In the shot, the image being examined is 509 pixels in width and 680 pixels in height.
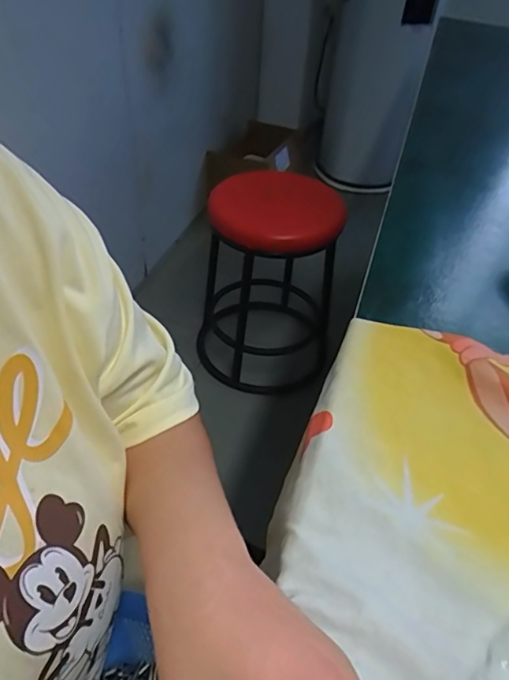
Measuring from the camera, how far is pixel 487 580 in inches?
10.58

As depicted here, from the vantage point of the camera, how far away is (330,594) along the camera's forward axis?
0.257 metres

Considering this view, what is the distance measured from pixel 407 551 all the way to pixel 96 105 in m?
1.465

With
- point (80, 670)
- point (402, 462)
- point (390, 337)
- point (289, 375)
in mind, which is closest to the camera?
point (80, 670)

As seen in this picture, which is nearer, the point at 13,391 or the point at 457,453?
the point at 13,391

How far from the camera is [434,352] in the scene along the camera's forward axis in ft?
1.323

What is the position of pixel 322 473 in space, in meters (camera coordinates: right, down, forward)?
(0.043, 0.084, 0.314)

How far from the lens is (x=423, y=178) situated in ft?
2.537

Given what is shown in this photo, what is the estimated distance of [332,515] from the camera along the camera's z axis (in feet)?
0.965

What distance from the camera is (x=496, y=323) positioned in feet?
1.920

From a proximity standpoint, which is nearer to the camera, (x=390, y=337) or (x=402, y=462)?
(x=402, y=462)

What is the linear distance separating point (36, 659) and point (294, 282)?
1.385m

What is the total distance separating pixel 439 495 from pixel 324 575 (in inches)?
3.62

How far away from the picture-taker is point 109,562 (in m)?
0.260

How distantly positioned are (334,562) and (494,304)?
1.394 ft

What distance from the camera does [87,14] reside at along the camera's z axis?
127.5cm

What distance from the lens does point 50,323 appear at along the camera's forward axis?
0.790 feet

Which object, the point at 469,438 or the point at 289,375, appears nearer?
the point at 469,438

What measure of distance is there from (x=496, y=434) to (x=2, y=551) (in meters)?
0.310

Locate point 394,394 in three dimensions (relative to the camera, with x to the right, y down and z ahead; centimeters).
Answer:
(10.5, 4.1, 37.4)

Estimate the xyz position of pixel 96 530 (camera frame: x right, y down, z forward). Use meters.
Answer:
(-0.080, 0.096, 0.252)

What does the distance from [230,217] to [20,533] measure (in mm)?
1098

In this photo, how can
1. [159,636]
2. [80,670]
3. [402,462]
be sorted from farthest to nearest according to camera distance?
[402,462] → [80,670] → [159,636]
